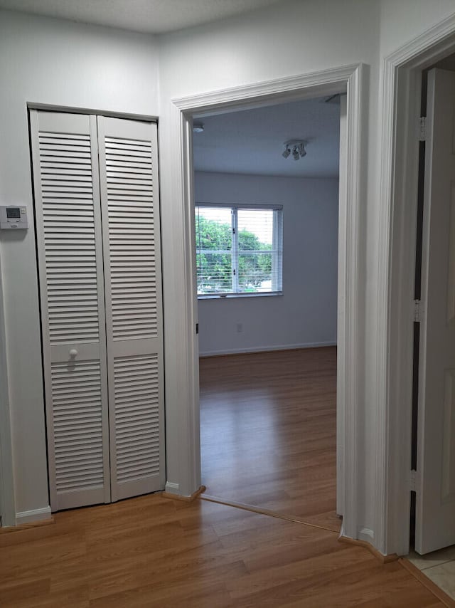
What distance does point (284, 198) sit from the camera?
20.6ft

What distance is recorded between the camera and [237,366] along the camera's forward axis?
5547 millimetres

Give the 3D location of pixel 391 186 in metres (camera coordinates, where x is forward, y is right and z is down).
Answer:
(1.81, 0.68, -0.49)

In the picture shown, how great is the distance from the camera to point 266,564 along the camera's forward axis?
1.91 metres

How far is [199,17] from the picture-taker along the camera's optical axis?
211 centimetres

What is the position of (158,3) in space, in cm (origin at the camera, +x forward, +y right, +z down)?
(198, -31, -137)

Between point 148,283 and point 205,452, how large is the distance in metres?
1.37

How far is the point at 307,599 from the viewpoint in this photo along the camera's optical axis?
170cm

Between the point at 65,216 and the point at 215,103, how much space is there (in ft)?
3.14

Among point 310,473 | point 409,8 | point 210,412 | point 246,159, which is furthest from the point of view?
point 246,159

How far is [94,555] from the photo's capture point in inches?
78.0

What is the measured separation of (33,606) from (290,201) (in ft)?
18.4

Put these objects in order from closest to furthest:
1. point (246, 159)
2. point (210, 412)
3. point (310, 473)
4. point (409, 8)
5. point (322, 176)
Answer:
point (409, 8)
point (310, 473)
point (210, 412)
point (246, 159)
point (322, 176)

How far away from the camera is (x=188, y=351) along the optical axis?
2.37 m

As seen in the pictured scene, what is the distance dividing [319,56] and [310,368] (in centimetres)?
397

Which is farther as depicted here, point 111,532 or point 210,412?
point 210,412

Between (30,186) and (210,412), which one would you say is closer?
(30,186)

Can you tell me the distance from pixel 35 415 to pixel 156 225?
1.18m

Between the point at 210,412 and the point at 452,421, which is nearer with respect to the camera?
the point at 452,421

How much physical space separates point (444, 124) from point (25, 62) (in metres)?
1.95

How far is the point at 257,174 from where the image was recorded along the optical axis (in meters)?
6.09

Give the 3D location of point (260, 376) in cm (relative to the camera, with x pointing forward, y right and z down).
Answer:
(508, 39, 85)

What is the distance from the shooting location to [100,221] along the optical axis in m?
2.29
